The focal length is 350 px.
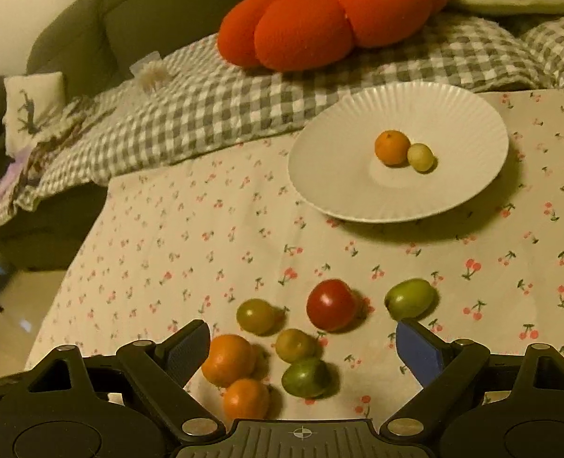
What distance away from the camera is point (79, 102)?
95.9 cm

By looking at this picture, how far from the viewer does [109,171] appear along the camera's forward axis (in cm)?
59.2

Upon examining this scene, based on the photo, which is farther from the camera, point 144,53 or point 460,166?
point 144,53

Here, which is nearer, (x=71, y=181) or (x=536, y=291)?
(x=536, y=291)

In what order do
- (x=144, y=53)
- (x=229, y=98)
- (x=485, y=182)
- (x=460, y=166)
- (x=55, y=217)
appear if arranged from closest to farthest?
(x=485, y=182)
(x=460, y=166)
(x=229, y=98)
(x=55, y=217)
(x=144, y=53)

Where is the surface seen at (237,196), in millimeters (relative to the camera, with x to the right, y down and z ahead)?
(-52, -38, 407)

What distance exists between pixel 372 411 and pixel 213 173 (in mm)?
371

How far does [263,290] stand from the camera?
0.31 metres

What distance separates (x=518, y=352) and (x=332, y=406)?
132mm

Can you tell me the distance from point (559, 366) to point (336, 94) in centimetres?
41.0

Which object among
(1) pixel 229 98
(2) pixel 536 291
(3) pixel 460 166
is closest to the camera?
(2) pixel 536 291

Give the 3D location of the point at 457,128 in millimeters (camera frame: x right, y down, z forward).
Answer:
(174, -103, 311)

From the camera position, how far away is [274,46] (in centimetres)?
39.5

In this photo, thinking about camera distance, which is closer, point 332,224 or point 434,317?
point 434,317

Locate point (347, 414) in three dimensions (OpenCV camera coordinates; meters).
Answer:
(0.042, 0.123, 0.207)

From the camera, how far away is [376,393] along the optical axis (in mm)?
209

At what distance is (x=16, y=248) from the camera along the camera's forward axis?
1.09 meters

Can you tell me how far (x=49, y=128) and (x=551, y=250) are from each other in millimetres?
1337

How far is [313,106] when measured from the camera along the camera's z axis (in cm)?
42.7

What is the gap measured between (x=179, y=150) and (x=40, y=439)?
513 mm

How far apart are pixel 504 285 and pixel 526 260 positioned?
30 millimetres

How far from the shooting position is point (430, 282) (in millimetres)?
244

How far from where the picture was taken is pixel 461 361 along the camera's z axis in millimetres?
76
